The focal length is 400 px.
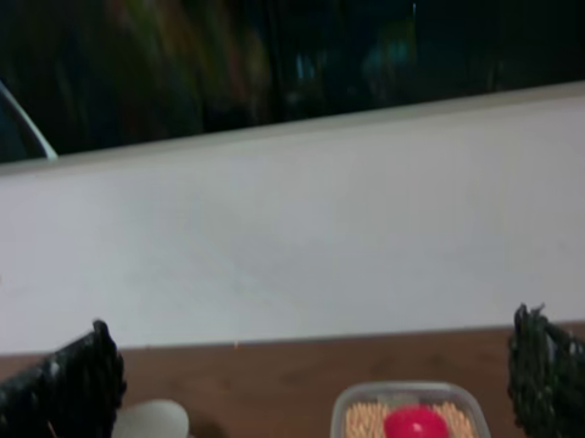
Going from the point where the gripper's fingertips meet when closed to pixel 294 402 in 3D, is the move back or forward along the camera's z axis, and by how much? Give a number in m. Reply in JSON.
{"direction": "forward", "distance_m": 0.480}

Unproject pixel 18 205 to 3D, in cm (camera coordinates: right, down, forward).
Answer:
(-49.1, -2.5, 71.9)

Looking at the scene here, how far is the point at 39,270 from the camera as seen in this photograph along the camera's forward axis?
0.76 meters

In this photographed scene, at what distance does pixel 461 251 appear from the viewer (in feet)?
2.08

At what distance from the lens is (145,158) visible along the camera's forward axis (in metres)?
0.66

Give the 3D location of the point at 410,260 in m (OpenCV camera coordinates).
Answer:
(0.196, 0.070, 0.652)

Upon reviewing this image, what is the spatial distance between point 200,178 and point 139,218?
13.7 centimetres

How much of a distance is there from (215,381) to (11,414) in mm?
628

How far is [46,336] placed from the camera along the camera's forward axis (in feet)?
2.63

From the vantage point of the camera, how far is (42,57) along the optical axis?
692 millimetres

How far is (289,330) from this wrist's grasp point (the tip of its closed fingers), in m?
0.65

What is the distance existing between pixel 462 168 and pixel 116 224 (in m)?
0.59

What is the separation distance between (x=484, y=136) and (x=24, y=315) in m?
0.90

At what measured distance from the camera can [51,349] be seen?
2.663 feet

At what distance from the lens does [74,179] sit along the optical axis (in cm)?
68.8

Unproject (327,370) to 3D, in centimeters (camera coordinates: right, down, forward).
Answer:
(5.6, 24.1, 62.8)

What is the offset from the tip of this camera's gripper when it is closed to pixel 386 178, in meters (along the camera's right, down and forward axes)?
(0.146, -0.098, 0.521)

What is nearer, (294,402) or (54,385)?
(54,385)

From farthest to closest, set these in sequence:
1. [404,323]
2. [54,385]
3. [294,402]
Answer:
[404,323] > [294,402] > [54,385]

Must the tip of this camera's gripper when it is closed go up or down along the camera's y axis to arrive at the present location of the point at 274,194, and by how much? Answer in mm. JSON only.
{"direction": "up", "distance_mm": 75}

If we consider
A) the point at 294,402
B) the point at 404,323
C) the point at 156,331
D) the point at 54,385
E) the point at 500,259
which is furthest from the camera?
the point at 156,331

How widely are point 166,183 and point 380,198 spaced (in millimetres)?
355

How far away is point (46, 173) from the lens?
0.69 meters

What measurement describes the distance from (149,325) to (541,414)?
774mm

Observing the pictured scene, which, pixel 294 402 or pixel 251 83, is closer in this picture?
pixel 294 402

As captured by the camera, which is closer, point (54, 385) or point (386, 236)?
point (54, 385)

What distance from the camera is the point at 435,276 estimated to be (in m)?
0.66
